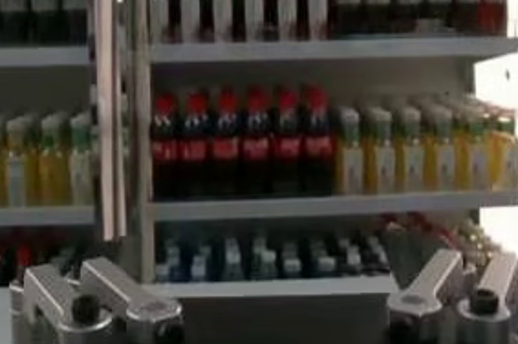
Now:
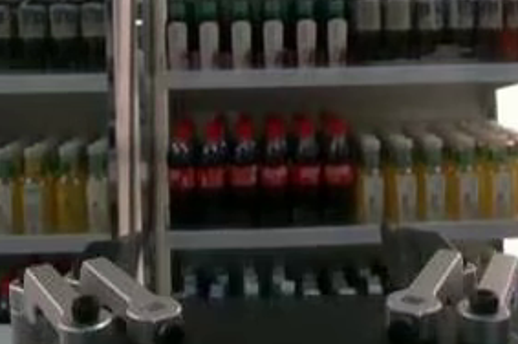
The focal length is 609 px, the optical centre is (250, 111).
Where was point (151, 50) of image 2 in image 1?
[132, 23]
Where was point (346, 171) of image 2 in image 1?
[326, 143]
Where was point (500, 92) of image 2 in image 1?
[478, 65]
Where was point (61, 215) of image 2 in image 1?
[44, 187]
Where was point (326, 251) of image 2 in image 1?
[307, 222]
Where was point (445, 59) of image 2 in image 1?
[424, 33]
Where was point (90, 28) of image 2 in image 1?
[71, 1]
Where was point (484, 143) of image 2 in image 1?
[461, 116]
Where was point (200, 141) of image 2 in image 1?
[182, 114]
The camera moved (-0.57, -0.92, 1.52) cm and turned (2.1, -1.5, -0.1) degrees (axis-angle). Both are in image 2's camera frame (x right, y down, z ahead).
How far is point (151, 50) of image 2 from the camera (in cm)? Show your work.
Match in image 1: (132, 23)
Lens distortion: small
Corrected for the turn = (132, 23) rotated by (-2.1, 1.5, 0.1) degrees = (149, 46)
Disparity in y = 46 - 50 = -4 px, too small to triangulate
Estimated depth: about 137.2 cm
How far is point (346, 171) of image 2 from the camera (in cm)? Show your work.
Match in image 1: (326, 143)
Lens distortion: small
Corrected for the turn = (326, 143) rotated by (-2.1, 1.5, 0.1) degrees = (342, 166)
Disparity in y = 166 - 171 = -5 px, too small to triangulate
Estimated depth: about 136.3 cm
